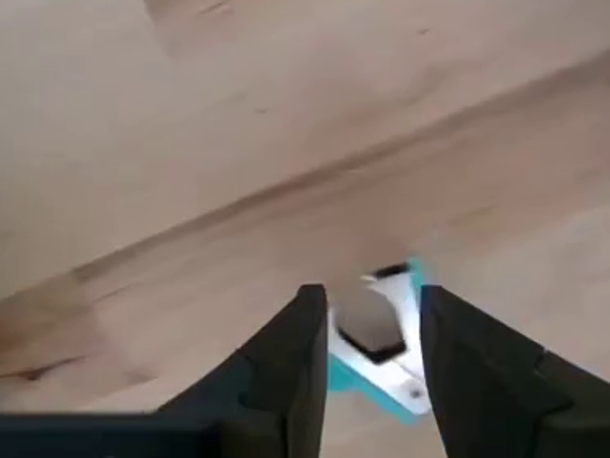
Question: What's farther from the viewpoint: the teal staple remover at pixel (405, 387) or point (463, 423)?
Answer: the teal staple remover at pixel (405, 387)

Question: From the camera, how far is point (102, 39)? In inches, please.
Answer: around 6.5 inches

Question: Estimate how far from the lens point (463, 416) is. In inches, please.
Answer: around 3.2 inches

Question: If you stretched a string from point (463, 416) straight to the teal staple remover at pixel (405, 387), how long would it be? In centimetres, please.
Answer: around 9.9 centimetres

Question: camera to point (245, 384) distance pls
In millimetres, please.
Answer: around 65 millimetres

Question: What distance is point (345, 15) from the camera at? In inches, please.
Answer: around 6.3 inches

